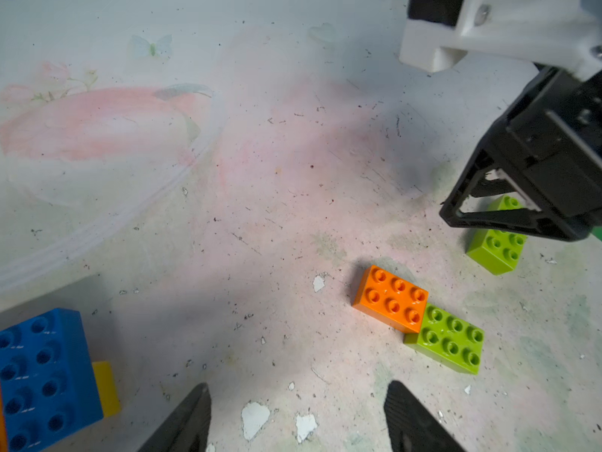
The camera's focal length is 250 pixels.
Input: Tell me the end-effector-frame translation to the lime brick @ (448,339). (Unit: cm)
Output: 10.9 cm to the right / 5.5 cm down / 7.2 cm forward
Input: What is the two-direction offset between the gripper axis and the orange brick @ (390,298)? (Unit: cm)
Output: 6.8 cm to the right / 3.3 cm down
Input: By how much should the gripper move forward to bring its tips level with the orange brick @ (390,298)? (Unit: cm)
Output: Around 8.8 cm
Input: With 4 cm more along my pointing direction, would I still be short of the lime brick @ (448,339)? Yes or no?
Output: Yes
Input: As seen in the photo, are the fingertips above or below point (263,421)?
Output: Above
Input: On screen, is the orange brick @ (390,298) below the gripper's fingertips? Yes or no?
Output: No
